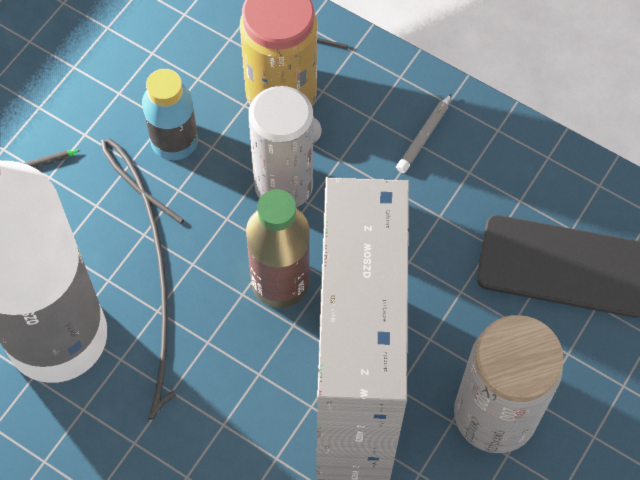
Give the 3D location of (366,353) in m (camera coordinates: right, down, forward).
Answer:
(0.032, 0.078, 0.899)

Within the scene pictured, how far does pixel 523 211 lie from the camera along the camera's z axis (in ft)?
3.896

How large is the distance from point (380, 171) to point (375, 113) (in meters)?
0.062

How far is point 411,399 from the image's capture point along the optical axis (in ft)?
3.647

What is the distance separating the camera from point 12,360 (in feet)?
3.613

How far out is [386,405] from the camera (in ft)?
2.943

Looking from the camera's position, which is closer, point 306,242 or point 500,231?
point 306,242

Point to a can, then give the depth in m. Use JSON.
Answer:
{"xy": [282, 142], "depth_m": 1.069}

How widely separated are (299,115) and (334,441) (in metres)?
0.271

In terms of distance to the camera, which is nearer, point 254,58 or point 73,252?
point 73,252

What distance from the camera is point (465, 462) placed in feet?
3.572

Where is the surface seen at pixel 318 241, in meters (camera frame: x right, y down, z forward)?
(-0.001, 0.001, 1.174)

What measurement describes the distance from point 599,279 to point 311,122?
0.294 m

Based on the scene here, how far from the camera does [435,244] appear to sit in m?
1.173

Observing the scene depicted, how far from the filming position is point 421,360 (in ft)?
3.696

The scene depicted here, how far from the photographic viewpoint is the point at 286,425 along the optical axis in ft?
3.613

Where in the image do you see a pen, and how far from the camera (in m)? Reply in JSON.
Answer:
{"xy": [423, 135], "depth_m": 1.209}

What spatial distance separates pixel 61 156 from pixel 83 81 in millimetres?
86
